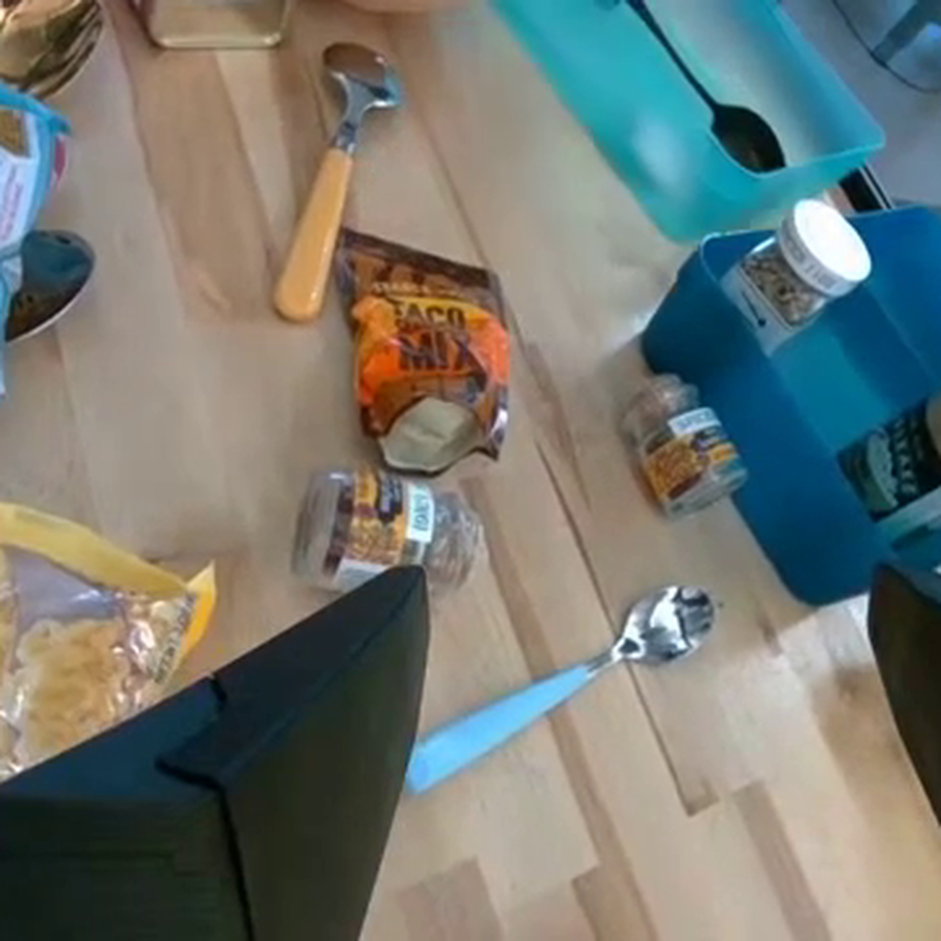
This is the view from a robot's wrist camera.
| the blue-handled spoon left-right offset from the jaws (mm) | 23 to the right |
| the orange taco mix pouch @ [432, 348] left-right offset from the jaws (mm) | 76 to the left |
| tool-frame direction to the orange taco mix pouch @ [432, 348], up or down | down |
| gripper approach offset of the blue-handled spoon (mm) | 215 |
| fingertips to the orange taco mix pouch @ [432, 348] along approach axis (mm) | 247 |
